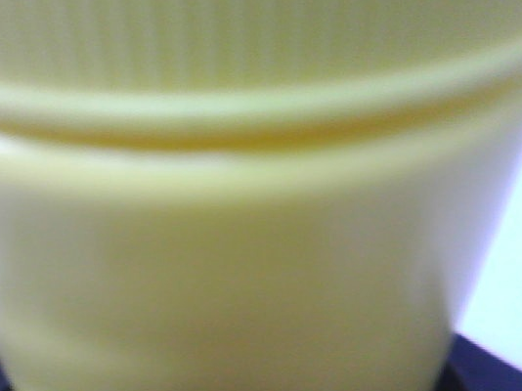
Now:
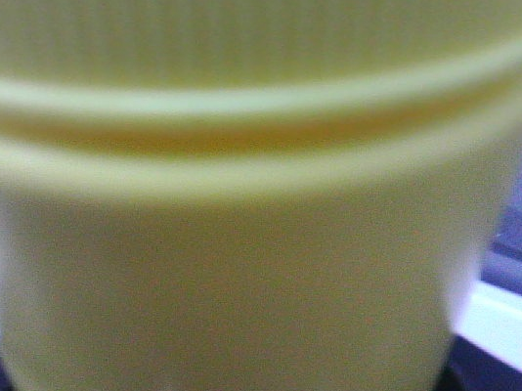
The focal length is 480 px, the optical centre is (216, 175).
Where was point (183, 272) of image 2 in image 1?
moved
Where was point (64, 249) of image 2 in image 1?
moved
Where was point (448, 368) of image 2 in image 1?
on the gripper
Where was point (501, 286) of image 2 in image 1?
out of view
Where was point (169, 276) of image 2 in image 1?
moved
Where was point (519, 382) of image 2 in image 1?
on the gripper
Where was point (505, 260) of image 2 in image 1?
out of view
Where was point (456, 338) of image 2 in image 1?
on the gripper
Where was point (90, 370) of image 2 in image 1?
on the gripper
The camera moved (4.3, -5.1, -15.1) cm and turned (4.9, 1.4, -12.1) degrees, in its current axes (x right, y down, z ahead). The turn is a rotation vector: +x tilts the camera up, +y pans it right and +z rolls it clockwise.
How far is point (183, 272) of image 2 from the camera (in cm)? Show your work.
Same point in image 1: it moved, so can't triangulate
Depth by eye ≈ 9.9 cm
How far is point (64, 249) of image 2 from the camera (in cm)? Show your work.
Same point in image 1: it moved, so can't triangulate
Depth by eye ≈ 11.5 cm
